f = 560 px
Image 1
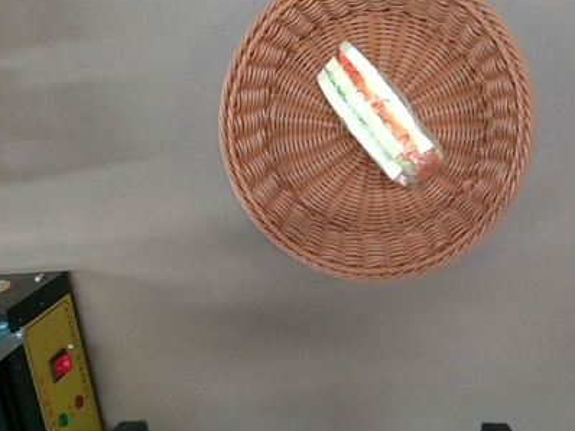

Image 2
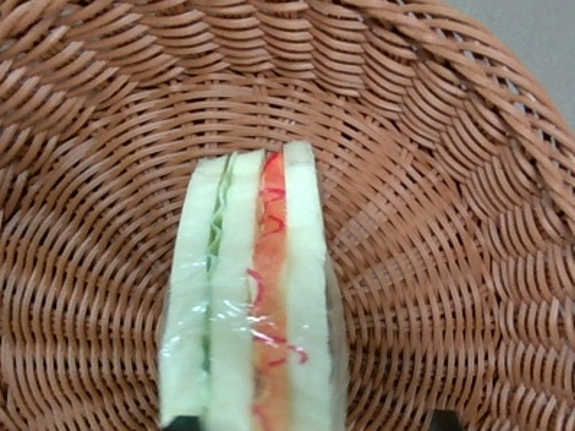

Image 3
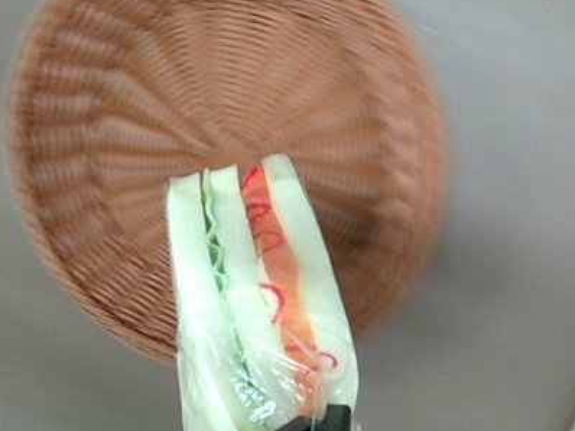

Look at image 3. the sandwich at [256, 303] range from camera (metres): 0.17
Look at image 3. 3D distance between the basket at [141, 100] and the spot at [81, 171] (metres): 0.07
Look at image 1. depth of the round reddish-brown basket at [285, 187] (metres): 0.59
